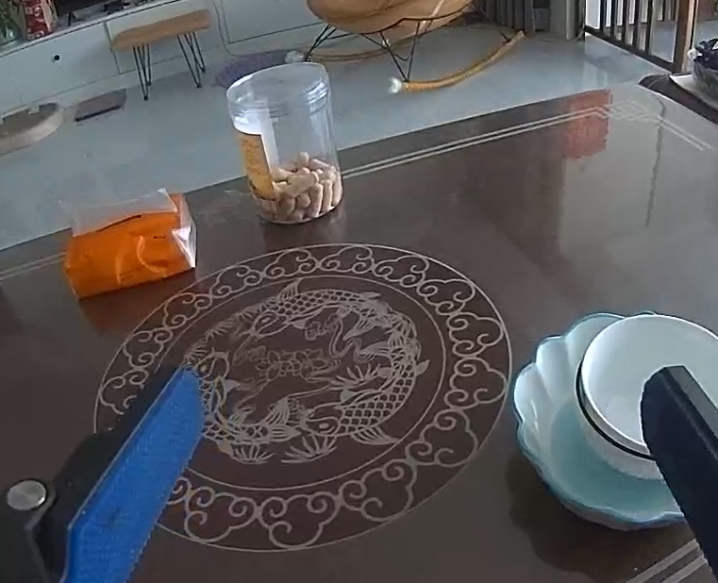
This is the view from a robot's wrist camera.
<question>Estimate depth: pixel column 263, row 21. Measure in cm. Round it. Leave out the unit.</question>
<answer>267</answer>
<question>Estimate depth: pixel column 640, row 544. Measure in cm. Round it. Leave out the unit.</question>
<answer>32</answer>
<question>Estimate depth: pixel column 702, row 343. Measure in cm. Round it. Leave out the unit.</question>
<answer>34</answer>
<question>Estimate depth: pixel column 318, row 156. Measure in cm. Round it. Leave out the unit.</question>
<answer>62</answer>
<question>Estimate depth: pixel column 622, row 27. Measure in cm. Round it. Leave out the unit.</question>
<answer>215</answer>
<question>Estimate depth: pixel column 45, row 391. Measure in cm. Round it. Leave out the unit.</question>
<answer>50</answer>
